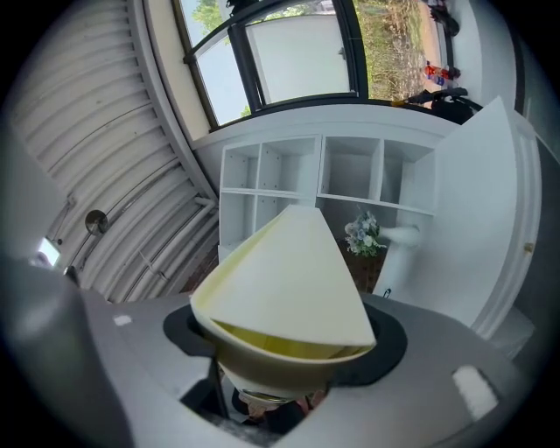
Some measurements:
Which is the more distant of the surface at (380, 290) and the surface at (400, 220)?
surface at (380, 290)
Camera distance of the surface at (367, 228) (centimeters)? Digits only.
49.3
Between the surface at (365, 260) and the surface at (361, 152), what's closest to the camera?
surface at (361, 152)
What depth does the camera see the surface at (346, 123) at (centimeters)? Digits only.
56.3
